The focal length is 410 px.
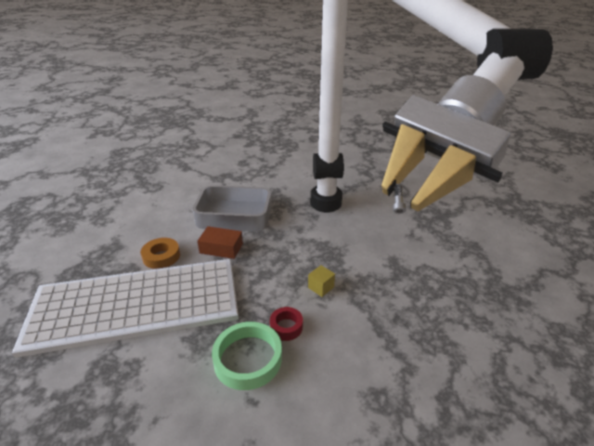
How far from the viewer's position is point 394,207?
38.6cm

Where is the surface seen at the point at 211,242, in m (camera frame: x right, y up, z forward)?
(-0.151, -0.035, 0.728)

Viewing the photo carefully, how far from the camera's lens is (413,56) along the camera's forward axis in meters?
1.907

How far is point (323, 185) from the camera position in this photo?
831 millimetres

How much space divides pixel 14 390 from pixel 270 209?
0.505 meters

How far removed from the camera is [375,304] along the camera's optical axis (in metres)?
0.649

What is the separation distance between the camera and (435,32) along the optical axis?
92.24 inches

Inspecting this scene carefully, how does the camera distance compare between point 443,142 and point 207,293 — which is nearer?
point 443,142

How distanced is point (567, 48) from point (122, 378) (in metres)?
2.526

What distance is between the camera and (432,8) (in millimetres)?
490

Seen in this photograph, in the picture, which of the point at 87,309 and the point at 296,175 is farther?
the point at 296,175

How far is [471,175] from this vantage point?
1.292 feet

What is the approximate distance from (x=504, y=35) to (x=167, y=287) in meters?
0.573

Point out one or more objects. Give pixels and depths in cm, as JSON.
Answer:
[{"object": "keyboard", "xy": [127, 307], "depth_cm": 62.8}, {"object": "cube", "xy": [321, 281], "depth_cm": 64.8}]

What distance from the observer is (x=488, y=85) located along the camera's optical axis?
39.6 centimetres

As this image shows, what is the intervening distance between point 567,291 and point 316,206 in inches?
18.91

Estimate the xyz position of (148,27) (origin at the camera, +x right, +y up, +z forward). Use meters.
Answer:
(-0.821, 1.085, 2.307)

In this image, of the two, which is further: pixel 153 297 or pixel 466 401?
pixel 153 297
